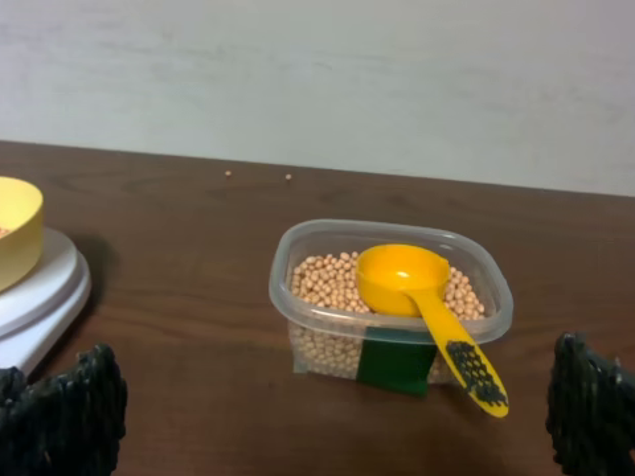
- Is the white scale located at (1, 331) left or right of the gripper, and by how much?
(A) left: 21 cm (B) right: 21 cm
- A
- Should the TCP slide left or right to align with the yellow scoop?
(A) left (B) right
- B
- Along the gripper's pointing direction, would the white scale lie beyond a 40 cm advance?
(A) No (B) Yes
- A
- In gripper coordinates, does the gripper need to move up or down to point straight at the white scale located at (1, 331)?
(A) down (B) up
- A
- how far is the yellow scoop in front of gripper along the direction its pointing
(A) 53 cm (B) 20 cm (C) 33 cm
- B
